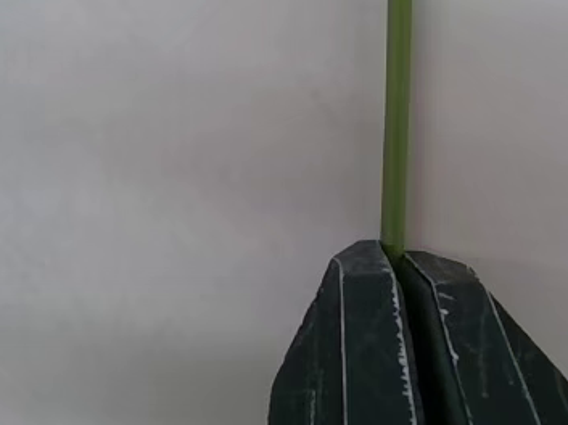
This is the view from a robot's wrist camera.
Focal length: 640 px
Please tell me the depth of pixel x=444, y=84 as seen from the camera. Answer in inches. 4.0 inches
Tell me how far into the scene pixel x=269, y=23 sits, measured from the camera. Answer in inches. 4.2 inches
Any idea how far pixel x=98, y=261 is from pixel x=444, y=84? Answer in inches. 2.6 inches
Tell me the distance from the viewpoint to pixel x=168, y=369. Answer in inches. 4.3 inches
